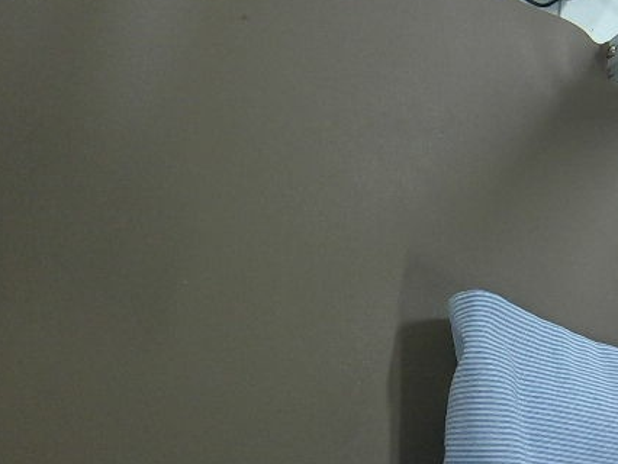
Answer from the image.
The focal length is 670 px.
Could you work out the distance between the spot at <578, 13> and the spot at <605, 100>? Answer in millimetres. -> Approx. 240 millimetres
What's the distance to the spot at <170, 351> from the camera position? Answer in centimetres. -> Approx. 29.4 centimetres
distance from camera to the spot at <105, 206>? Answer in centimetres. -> Approx. 30.6 centimetres
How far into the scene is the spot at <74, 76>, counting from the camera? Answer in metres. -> Approx. 0.324 metres
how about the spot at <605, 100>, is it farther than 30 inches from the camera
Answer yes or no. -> No
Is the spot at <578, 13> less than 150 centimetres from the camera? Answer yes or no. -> Yes
